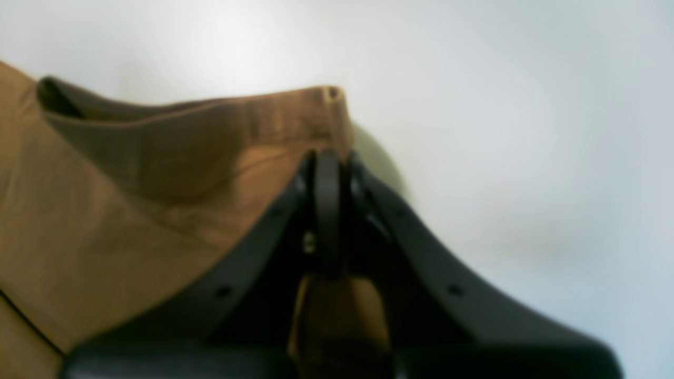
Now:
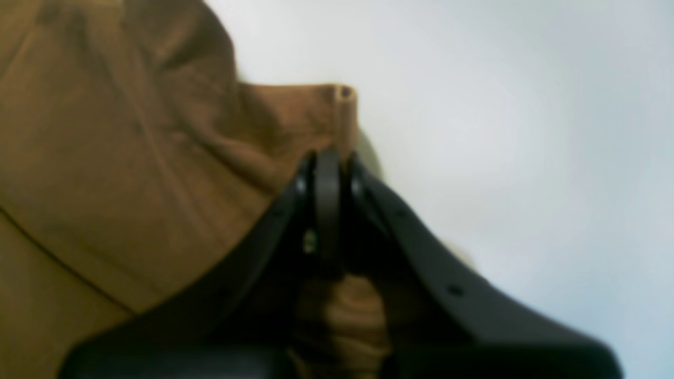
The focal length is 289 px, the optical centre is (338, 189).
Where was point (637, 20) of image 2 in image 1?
[601, 30]
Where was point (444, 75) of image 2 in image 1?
[383, 131]
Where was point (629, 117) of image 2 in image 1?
[609, 142]
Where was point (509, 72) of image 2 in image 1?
[454, 116]
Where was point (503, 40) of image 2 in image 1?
[443, 84]
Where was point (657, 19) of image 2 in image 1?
[627, 24]
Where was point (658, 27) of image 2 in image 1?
[631, 33]
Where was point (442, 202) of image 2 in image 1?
hidden
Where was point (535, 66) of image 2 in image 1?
[483, 105]
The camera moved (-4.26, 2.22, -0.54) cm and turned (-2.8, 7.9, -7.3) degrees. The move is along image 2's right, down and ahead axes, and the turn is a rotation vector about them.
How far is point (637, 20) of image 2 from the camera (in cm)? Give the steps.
In image 1: (601, 30)
Lens distortion: too large to triangulate
Estimated depth ~ 13.3 cm
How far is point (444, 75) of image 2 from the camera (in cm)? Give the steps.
In image 1: (383, 131)
Lens distortion: small
With the camera's turn undone = (383, 131) rotated by (2.8, -7.9, 7.3) degrees = (351, 121)
Disparity in x = 351 - 444 = -93 px
Pixels from centre = 351 - 338 = 13 px
Depth = (focal length * move right - pixels from centre * move ahead) / disparity = (289 * (-4.26) - 13 * (-0.54)) / (-93) = (-1231.14 - (-7.02)) / (-93) = -1224.12 / (-93) = 13.2 cm
